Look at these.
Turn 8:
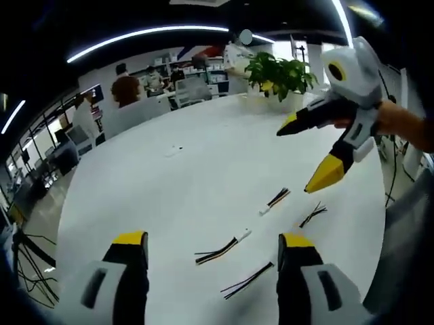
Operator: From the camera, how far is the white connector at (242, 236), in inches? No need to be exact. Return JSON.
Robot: {"value_in": 8}
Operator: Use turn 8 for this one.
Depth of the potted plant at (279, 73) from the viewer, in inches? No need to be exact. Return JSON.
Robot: {"value_in": 20}
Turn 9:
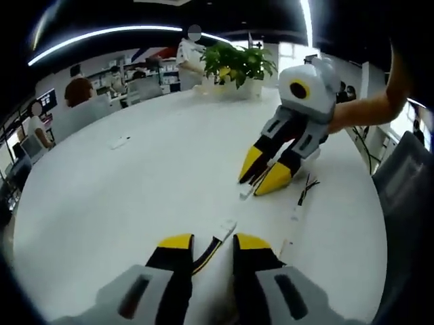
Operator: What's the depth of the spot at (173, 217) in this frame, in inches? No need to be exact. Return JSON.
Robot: {"value_in": 6}
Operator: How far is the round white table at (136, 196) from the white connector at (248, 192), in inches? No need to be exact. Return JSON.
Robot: {"value_in": 6}
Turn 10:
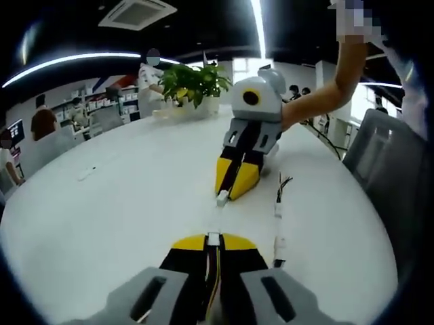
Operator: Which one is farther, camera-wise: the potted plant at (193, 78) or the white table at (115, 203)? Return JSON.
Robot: {"value": "potted plant"}
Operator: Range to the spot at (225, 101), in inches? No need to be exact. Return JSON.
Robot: {"value_in": 201}
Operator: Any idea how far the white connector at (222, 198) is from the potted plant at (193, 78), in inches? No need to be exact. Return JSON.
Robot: {"value_in": 25}
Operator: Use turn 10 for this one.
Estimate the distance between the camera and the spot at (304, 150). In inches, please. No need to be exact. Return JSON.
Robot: {"value_in": 13}
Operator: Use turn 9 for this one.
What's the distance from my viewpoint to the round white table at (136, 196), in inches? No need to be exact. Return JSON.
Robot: {"value_in": 7}
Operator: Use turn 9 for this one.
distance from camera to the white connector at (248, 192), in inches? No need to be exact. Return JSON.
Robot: {"value_in": 7}
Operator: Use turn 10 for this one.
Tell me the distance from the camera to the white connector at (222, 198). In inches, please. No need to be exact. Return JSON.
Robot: {"value_in": 7}
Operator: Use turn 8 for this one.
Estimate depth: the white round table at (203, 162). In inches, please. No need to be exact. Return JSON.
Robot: {"value_in": 15}
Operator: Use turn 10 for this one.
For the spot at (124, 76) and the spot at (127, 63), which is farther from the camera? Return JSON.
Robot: {"value": "spot at (124, 76)"}
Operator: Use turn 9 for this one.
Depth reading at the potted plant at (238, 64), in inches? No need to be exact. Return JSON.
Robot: {"value_in": 21}
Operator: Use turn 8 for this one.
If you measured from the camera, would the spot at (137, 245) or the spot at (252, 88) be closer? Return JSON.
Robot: {"value": "spot at (137, 245)"}
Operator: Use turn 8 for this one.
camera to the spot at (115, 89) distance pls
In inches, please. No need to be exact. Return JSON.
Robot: {"value_in": 63}
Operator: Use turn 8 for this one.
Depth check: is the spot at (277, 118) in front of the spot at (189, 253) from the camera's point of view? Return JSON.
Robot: {"value": false}
